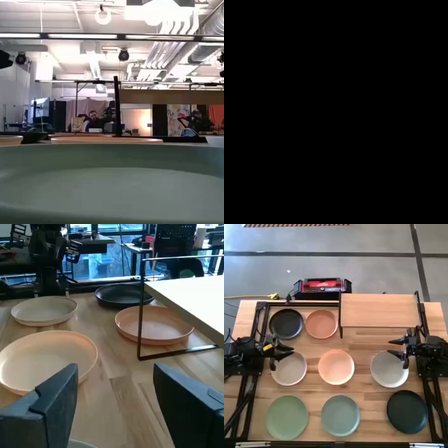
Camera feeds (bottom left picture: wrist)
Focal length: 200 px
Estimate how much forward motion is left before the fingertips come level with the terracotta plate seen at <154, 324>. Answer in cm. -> Roughly 39.9 cm ahead of the tips.
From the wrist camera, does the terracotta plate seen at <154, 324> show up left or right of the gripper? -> That's right.
